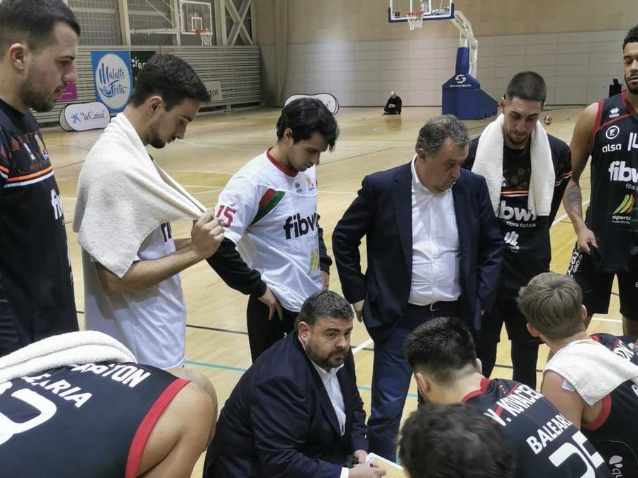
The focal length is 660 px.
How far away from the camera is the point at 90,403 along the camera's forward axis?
3.91 feet

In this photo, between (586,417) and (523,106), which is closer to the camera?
(586,417)

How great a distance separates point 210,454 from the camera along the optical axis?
2715 mm

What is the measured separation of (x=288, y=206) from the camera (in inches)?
125

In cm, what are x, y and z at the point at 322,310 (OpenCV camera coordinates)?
(1, 29, 268)

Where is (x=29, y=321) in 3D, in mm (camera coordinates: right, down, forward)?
(-898, 255, 2074)

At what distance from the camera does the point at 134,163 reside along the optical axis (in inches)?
89.1

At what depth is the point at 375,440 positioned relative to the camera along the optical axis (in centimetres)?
307

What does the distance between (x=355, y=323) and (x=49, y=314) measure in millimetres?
3445

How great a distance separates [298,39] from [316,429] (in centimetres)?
2567

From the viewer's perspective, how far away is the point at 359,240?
3.24 meters

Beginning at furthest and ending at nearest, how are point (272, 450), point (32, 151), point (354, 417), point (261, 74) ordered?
1. point (261, 74)
2. point (354, 417)
3. point (272, 450)
4. point (32, 151)

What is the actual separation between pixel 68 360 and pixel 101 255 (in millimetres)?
963

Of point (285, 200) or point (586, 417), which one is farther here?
point (285, 200)

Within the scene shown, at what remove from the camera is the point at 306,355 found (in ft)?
8.85

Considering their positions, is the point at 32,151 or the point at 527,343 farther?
the point at 527,343

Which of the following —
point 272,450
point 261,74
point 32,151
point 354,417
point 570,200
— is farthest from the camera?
point 261,74

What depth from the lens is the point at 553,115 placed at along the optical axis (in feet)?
64.3

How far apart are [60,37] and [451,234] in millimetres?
1850

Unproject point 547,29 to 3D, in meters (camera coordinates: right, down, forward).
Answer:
(7.98, -7.32, 22.64)

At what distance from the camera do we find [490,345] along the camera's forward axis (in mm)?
3463

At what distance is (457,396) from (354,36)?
82.3 feet

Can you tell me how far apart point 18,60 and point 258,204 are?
1325mm
